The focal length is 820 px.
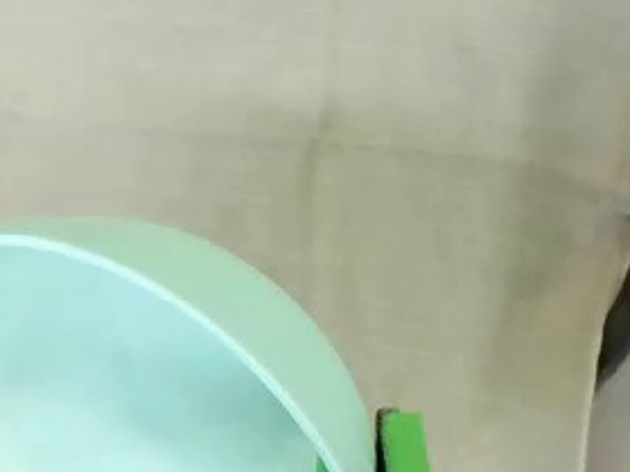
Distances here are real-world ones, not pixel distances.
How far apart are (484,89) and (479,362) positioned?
9.1 cm

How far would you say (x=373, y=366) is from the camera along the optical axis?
0.898 ft

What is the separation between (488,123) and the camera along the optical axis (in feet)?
0.81

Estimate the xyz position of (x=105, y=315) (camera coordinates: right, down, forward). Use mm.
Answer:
(-43, 16, 162)

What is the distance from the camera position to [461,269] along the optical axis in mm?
261

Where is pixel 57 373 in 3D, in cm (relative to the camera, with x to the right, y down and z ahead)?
(-5.6, 2.9, 16.9)

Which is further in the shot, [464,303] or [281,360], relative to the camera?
[464,303]

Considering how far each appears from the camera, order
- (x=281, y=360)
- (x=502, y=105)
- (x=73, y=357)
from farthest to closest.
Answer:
1. (x=502, y=105)
2. (x=73, y=357)
3. (x=281, y=360)

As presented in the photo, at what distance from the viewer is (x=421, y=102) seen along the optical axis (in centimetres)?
24.7

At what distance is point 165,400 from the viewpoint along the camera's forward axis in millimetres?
169

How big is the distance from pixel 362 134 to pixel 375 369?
8.0 centimetres

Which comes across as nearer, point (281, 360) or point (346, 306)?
point (281, 360)

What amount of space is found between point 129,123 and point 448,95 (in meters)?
0.10

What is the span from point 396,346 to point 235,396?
0.12 meters

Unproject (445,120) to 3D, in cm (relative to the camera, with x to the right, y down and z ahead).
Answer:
(4.0, -3.5, 24.8)

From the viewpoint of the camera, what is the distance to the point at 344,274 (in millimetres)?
266

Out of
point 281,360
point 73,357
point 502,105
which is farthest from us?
point 502,105

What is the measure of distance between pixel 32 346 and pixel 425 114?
13.8 cm

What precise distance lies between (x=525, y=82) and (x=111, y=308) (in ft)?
0.48

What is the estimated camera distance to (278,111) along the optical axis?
0.25 meters

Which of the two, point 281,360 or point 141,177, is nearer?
point 281,360

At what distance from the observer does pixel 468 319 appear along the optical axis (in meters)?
0.27

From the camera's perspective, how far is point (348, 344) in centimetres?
27.2
